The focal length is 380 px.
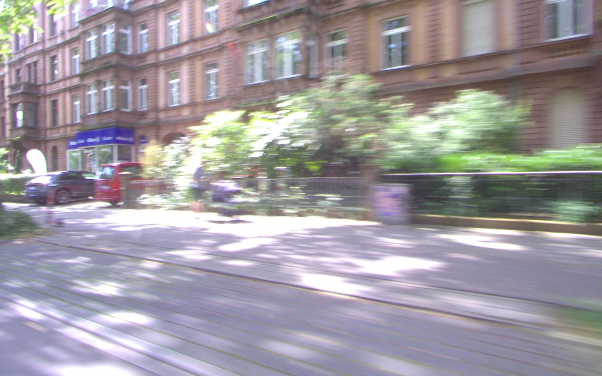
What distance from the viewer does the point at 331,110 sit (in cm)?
1116

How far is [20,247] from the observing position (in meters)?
8.77

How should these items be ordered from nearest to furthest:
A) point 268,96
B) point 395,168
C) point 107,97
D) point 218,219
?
point 395,168 → point 218,219 → point 268,96 → point 107,97

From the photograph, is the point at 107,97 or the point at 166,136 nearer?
the point at 166,136

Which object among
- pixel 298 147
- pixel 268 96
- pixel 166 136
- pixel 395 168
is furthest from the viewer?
pixel 166 136

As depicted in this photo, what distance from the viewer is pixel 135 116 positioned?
89.2 feet

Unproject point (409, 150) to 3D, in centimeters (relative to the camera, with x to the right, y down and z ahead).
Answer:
(319, -104, 1095)

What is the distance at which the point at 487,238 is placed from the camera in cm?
761

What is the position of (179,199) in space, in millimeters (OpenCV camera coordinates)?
(-4713, 417, 15261)

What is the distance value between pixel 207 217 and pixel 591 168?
10.4 m

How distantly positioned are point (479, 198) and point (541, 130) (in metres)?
6.01

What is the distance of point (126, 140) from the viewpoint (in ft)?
87.0

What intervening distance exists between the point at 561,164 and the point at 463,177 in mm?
2076

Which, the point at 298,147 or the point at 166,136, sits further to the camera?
the point at 166,136

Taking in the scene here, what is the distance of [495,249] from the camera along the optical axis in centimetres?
664

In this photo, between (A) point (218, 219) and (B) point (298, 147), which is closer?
(A) point (218, 219)

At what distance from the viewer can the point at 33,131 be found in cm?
3500

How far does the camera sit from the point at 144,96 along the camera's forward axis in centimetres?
2751

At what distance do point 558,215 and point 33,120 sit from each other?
4236cm

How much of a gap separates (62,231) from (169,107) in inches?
630

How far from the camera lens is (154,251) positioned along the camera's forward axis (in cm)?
748

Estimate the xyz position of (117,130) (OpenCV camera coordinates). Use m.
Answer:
(-12.04, -3.69, 26.03)

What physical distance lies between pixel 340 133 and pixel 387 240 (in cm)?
444
